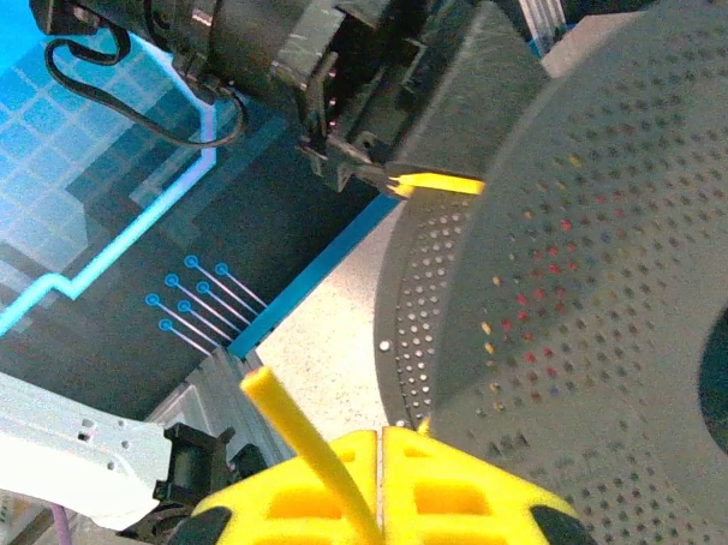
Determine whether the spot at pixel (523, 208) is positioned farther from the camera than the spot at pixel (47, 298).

no

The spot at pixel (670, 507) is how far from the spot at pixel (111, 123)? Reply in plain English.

60.8 cm or so.

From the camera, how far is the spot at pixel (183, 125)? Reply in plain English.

About 57.9 cm from the camera.

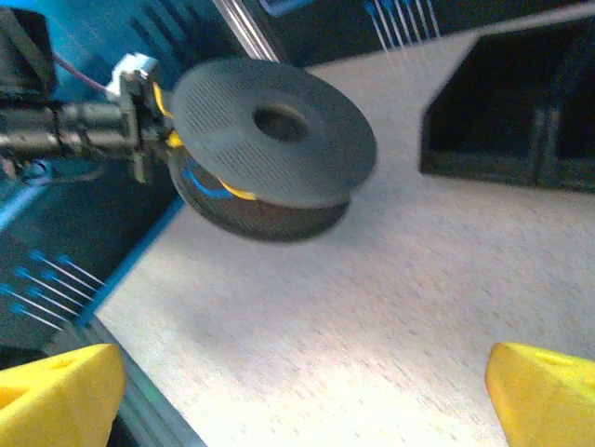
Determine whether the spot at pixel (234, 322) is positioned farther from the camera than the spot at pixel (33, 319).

no

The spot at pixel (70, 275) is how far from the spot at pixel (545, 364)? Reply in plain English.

79.6 cm or so.

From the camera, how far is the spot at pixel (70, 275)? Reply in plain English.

About 69.7 cm from the camera.

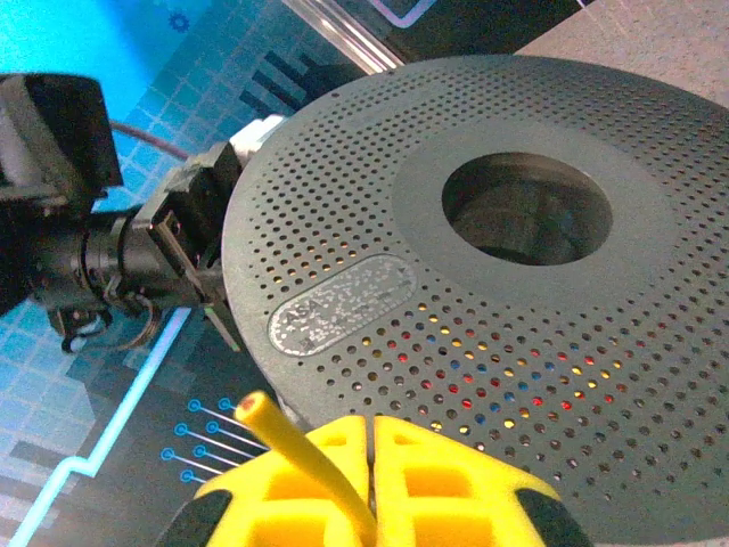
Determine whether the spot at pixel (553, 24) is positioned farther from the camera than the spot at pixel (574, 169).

yes

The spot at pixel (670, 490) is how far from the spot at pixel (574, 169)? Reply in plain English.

10.3 cm or so.

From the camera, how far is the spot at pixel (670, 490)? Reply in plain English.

About 9.6 cm from the camera.

